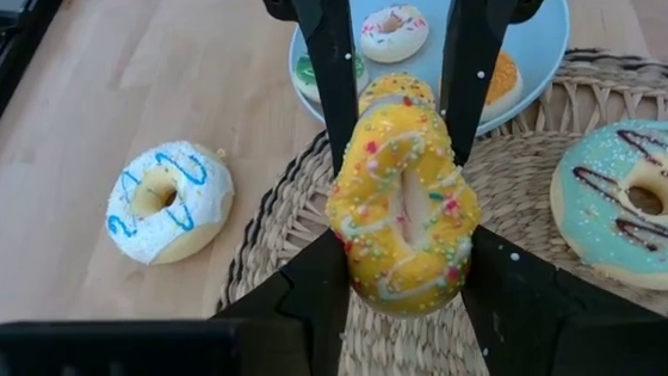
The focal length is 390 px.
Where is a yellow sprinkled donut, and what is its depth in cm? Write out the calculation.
Position in the image: (402, 203)
Opposite edges: (331, 222), (460, 174)
Size in the image = √((460 − 331)² + (222 − 174)²) = 138 px
True size ≈ 3.2 cm
Depth = focal length × true size / size in the image = 390 × 3.2 / 138 = 9.0 cm
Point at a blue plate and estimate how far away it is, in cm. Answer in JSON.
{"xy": [534, 43], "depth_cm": 23.3}
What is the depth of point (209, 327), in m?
0.035
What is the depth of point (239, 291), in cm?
22.6
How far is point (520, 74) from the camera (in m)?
0.223
